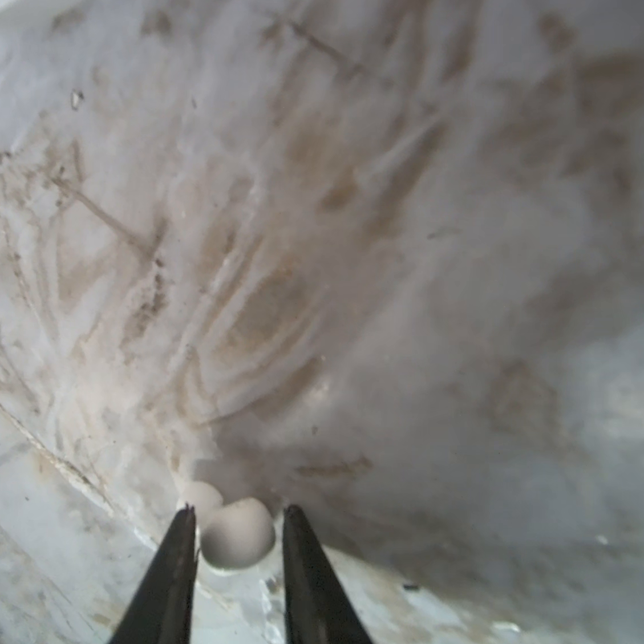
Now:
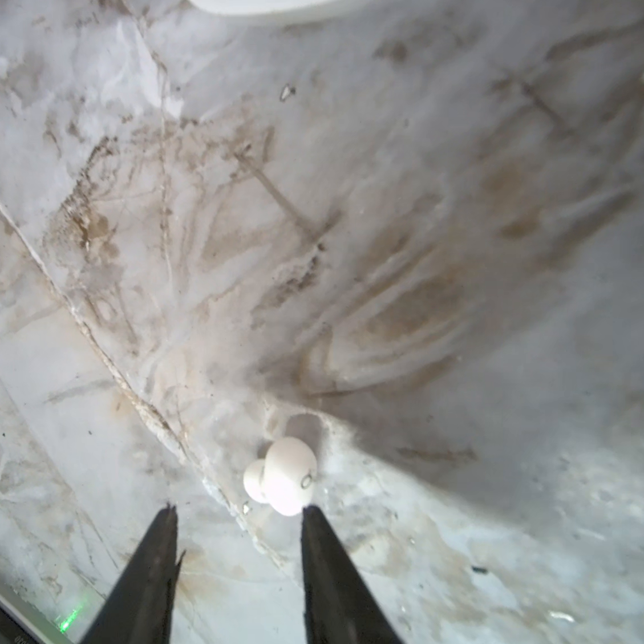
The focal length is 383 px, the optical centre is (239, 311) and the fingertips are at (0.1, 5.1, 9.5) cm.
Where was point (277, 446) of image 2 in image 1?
[186, 485]
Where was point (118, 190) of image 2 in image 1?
out of view
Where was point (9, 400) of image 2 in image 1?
out of view
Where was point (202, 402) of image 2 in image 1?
[109, 450]
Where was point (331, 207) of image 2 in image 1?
[154, 217]
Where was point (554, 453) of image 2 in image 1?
[446, 446]
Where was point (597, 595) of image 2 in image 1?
[535, 599]
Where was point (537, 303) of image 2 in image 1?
[380, 279]
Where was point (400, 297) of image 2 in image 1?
[247, 301]
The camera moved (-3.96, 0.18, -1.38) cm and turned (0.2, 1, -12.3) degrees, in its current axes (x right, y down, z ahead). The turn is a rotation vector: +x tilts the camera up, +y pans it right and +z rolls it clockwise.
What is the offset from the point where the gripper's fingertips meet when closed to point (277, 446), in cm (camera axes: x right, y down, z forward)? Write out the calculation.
In image 1: (186, 485)
Lens distortion: small
With the camera's turn undone = (186, 485) rotated by (-0.2, -1, 12.3) degrees = (143, 471)
Shift in x = 143 - 277 = -134 px
Pixels from centre = 143 - 239 = -96 px
Depth = (focal length × move right - pixels from centre × move ahead) / shift = (383 × (-3.96) - (-96) × (-1.38)) / (-134) = (-1516.68 - 132.48) / (-134) = -1649.16 / (-134) = 12.3 cm
Right of the camera ≈ 1.2 cm
Down from the camera ≈ 4.1 cm
From the fingertips = (right, down, depth) - fingertips = (1.2, 4.1, 12.3) - (0.1, 5.1, 9.5) = (1.1, -1.0, 2.8) cm
Between the fingers? no
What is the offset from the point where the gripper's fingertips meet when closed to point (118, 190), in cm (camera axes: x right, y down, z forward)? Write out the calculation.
In image 1: out of view, so can't triangulate
Depth by eye ≈ 13.4 cm
Right of the camera ≈ -4.2 cm
Down from the camera ≈ -3.9 cm
From the fingertips = (right, down, depth) - fingertips = (-4.2, -3.9, 13.4) - (0.1, 5.1, 9.5) = (-4.3, -9.0, 3.9) cm
Between the fingers? no
